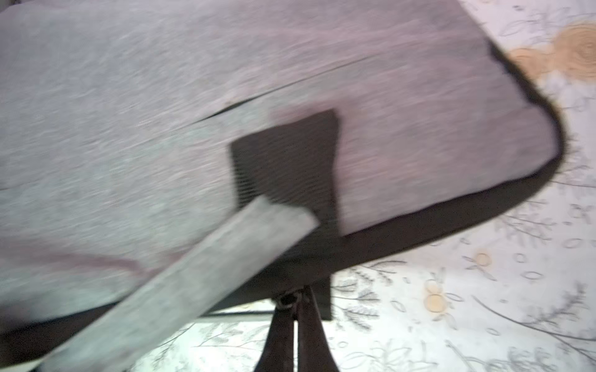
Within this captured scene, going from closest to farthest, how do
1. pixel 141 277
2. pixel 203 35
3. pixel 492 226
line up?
pixel 141 277 < pixel 203 35 < pixel 492 226

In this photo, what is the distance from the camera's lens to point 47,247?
0.108 metres

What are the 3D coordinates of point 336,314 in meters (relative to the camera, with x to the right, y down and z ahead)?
(0.031, 0.090, 0.153)

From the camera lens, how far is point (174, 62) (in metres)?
0.122

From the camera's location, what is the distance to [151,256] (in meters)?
0.095

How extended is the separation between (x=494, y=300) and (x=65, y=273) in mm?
246

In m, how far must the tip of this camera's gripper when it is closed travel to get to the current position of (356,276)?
0.076

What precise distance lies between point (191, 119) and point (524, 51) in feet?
0.794

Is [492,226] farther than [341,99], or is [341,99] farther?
[492,226]

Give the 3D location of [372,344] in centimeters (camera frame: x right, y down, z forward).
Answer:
(5.4, 10.6, 14.6)

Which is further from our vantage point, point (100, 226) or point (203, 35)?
point (203, 35)

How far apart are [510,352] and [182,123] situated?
0.774ft

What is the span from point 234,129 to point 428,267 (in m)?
0.155

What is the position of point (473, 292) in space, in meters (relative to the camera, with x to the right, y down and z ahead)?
(0.121, 0.069, 0.141)

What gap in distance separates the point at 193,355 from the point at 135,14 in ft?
0.779

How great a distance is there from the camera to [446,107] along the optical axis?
0.106 metres

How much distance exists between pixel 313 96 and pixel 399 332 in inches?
6.17

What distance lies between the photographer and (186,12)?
13.6cm

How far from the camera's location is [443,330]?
14.0 cm

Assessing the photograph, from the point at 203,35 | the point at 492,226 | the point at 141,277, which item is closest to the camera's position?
the point at 141,277

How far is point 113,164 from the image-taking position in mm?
110

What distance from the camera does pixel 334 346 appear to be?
150 mm

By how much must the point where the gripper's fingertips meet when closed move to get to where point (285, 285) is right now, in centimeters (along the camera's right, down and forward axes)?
(-0.5, -0.6, 0.1)

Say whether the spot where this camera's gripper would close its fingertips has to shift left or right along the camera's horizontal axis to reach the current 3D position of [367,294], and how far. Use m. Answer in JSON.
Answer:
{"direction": "right", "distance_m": 0.052}

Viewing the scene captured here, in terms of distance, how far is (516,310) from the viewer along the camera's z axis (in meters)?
0.135

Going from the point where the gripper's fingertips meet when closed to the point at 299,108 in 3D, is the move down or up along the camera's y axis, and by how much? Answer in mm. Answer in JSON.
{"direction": "up", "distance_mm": 85}
